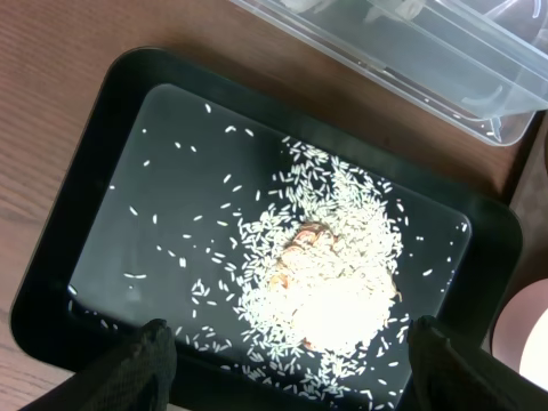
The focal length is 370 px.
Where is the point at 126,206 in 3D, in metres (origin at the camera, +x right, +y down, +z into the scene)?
(-0.097, 0.000, 0.246)

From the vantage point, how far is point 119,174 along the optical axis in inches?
9.61

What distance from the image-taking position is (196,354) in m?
0.26

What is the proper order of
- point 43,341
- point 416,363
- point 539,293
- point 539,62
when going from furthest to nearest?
1. point 539,293
2. point 43,341
3. point 539,62
4. point 416,363

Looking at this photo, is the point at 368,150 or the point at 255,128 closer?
the point at 368,150

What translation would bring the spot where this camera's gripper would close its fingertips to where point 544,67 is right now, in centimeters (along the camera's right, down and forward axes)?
(11.9, -9.6, 6.6)

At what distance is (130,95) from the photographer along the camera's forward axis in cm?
23.2

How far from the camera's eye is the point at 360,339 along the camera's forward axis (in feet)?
0.86

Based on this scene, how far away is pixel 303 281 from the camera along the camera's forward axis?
0.25 m

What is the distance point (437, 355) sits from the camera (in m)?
0.08

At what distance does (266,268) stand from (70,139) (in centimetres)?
15.4

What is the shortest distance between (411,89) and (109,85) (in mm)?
191

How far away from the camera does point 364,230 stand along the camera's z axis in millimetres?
257

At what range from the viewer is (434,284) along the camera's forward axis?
26.7 cm

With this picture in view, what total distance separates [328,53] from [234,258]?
0.498ft

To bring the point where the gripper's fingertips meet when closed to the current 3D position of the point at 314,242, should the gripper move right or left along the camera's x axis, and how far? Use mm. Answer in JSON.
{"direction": "right", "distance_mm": 25}

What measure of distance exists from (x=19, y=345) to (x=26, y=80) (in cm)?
16.1

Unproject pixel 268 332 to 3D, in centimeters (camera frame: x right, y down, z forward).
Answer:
(-0.3, 8.9, 25.8)

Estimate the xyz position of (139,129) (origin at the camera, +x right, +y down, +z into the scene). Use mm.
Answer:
(-87, -49, 243)

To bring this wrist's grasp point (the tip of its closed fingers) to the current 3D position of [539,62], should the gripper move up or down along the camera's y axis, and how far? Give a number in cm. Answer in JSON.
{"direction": "up", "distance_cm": 9.8}

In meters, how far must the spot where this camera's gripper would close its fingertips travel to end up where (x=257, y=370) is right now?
0.18

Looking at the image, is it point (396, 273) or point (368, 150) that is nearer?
point (368, 150)

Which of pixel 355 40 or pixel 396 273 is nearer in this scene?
pixel 355 40

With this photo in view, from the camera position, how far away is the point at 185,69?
8.56 inches

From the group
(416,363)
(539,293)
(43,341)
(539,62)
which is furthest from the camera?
(539,293)

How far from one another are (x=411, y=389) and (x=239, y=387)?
12.8cm

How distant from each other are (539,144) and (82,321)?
0.34m
